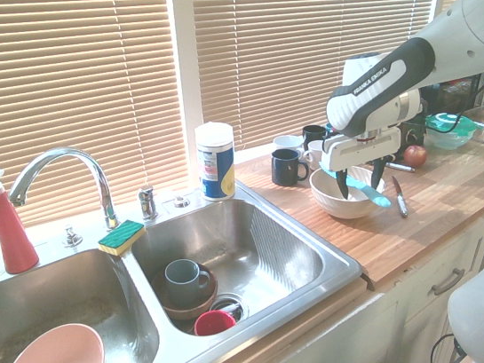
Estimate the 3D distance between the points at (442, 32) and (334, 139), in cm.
35.6
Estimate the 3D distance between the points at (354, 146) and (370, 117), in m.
0.188
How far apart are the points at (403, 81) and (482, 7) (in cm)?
12.8
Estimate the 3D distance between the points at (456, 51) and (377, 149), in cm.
39.2
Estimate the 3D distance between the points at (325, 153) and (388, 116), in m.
0.183
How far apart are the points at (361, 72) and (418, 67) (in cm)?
22.9
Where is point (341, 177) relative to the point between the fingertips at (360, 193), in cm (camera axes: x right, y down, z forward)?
-6.5, -4.5, -5.4
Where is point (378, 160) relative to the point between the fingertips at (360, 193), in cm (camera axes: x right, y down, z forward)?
3.0, -8.4, -3.9
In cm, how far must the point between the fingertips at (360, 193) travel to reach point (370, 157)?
10.9
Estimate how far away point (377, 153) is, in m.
0.833
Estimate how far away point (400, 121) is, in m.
0.676
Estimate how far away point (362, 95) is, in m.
0.594
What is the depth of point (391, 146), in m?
0.838
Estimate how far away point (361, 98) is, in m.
0.598
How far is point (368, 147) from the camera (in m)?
0.819
